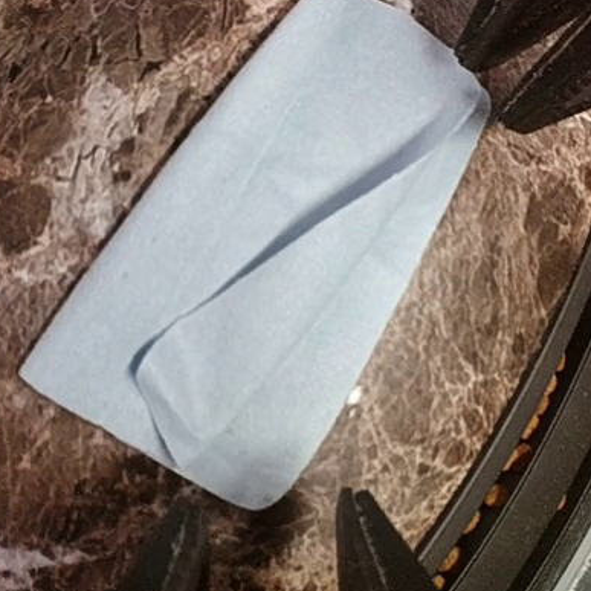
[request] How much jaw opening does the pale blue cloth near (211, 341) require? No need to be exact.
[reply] I'd say 6 centimetres.
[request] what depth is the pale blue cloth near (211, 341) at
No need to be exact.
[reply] 11 centimetres from the camera.
